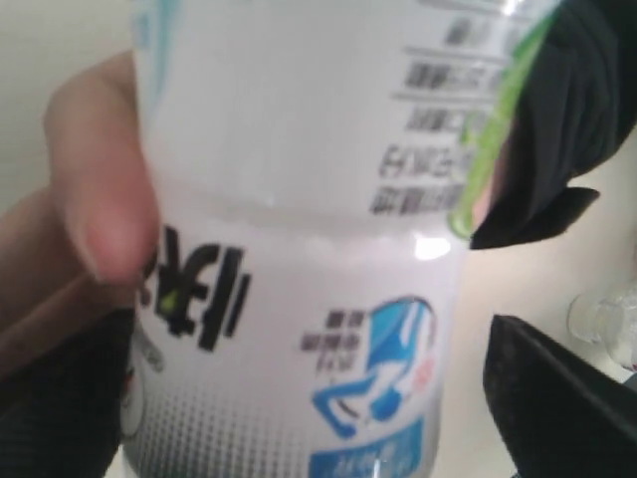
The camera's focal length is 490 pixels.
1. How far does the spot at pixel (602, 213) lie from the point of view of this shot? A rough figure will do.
around 407 millimetres
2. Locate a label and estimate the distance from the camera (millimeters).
(298, 250), 71 millimetres
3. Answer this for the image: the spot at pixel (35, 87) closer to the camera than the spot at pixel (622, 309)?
yes
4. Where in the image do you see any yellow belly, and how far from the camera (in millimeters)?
The camera can't see the yellow belly from here.
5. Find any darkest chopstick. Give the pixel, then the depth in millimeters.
The camera can't see the darkest chopstick from here.
